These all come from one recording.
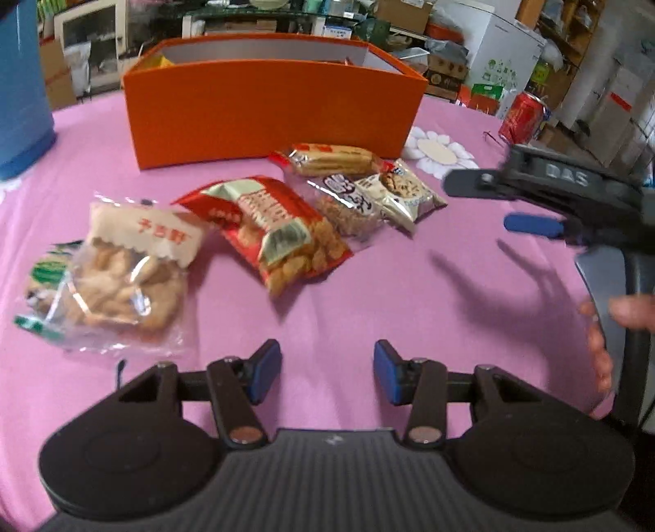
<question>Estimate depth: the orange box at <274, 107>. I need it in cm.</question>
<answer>23.7</answer>
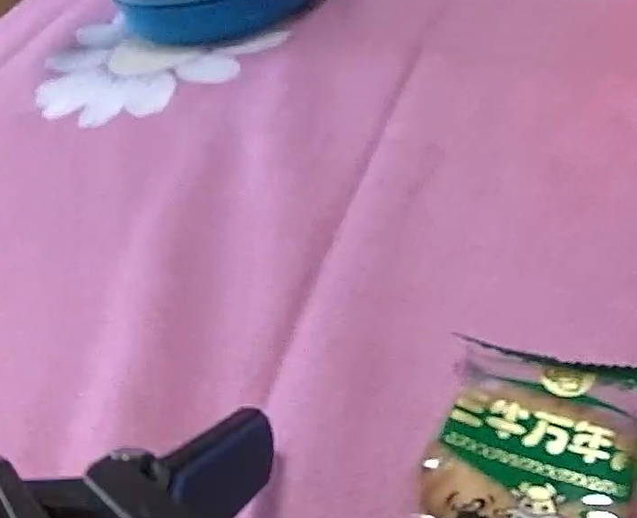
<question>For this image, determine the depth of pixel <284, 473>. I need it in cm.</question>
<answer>16.5</answer>
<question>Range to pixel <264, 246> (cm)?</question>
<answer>22.2</answer>
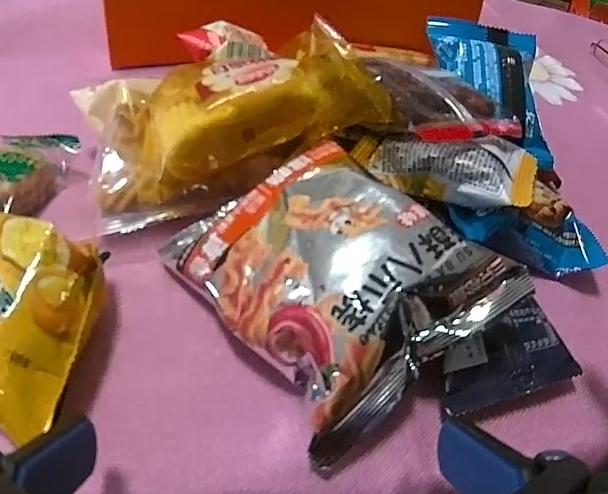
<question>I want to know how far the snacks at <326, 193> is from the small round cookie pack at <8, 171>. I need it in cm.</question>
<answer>16.5</answer>
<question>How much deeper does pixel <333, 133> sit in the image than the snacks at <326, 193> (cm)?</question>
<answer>4.4</answer>
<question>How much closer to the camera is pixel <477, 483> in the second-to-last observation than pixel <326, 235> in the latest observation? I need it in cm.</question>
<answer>4.5</answer>
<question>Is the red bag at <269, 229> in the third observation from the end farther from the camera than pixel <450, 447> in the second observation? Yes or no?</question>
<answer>Yes</answer>
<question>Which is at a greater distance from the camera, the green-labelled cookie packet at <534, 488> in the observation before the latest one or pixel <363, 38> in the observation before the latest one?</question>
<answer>pixel <363, 38> in the observation before the latest one</answer>
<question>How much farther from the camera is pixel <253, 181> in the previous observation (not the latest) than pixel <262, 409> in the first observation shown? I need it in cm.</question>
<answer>9.9</answer>
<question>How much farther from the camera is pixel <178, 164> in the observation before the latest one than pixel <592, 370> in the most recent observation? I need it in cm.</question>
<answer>5.2</answer>
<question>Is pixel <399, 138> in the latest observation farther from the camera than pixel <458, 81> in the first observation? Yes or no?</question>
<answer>No</answer>
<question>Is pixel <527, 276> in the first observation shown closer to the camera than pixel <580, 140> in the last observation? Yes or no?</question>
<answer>Yes</answer>
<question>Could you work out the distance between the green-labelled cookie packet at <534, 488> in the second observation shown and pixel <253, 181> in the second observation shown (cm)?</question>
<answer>15.5</answer>
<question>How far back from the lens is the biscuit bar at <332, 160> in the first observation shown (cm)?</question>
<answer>25.8</answer>
